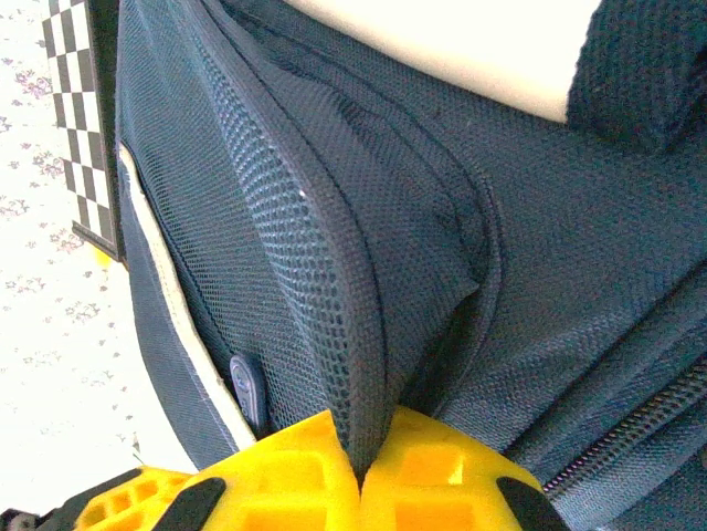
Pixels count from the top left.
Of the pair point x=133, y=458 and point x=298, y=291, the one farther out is point x=133, y=458.
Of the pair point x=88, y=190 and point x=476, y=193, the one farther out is point x=88, y=190.
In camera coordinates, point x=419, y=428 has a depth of 79 millimetres.
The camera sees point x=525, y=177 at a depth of 81 millimetres.
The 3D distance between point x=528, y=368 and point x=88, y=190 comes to 554 millimetres.
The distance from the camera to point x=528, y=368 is 88 millimetres.
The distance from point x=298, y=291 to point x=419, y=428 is 34 millimetres.
